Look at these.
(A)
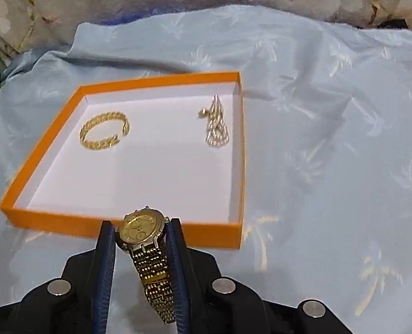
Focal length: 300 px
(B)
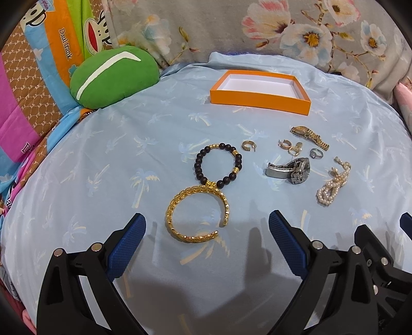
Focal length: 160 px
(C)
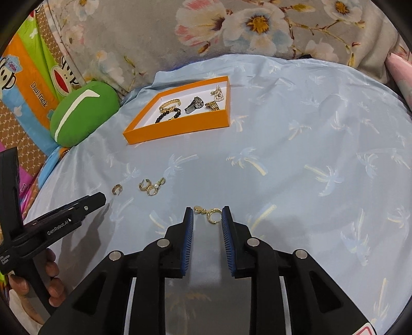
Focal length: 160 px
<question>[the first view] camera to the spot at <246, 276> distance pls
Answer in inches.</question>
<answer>I'd say 7.7 in.</answer>
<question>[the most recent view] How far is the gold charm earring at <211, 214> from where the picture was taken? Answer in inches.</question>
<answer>Roughly 5.8 in from the viewpoint.</answer>
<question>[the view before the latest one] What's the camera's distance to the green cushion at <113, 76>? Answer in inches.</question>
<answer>16.2 in.</answer>
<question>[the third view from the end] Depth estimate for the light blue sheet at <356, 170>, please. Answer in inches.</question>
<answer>It's about 9.5 in away.</answer>
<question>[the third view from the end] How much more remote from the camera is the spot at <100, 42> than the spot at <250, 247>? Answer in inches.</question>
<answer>Around 7.7 in deeper.</answer>
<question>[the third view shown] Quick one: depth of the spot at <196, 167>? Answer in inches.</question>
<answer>About 7.9 in.</answer>
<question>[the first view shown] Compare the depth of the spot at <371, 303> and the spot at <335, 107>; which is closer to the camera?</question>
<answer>The spot at <371, 303> is nearer.</answer>
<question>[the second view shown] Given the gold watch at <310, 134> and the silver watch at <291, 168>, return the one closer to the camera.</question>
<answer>Going with the silver watch.</answer>
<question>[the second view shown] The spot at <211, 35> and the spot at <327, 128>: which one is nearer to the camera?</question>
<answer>That's the spot at <327, 128>.</answer>
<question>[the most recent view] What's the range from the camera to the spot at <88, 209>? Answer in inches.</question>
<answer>Roughly 5.5 in.</answer>
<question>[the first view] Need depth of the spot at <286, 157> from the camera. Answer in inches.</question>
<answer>Looks like 10.6 in.</answer>
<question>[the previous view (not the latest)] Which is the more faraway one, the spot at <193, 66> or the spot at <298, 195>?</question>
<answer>Looks like the spot at <193, 66>.</answer>
